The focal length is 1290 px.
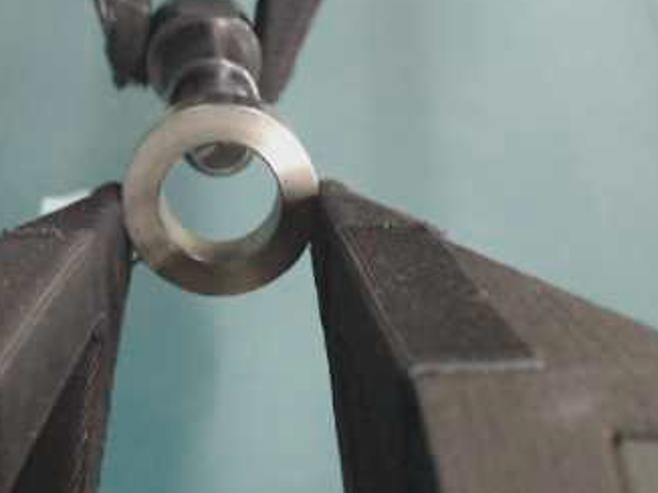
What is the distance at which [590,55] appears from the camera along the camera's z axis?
385 mm

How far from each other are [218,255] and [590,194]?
0.683 ft

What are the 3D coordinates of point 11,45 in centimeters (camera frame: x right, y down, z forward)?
(-8.4, -5.3, 33.4)

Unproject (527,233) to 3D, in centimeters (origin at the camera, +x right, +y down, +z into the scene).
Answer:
(5.2, -0.4, 33.9)

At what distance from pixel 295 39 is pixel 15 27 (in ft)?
0.542

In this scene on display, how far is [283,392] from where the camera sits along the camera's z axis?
0.965ft

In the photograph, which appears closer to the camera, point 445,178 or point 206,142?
point 206,142

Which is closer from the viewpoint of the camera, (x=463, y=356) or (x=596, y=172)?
(x=463, y=356)

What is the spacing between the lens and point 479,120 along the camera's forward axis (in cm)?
35.8

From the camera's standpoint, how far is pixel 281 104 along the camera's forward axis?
34.5 cm

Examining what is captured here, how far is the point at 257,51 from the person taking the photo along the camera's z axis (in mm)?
189

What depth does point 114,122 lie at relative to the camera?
32.7cm

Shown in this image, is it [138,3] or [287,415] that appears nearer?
[138,3]

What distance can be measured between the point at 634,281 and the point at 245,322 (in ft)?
0.345

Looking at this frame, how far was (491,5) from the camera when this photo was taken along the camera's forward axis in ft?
1.273

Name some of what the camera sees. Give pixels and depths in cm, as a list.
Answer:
- washer (221, 201): 32.3 cm

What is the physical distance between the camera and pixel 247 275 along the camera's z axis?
162 mm
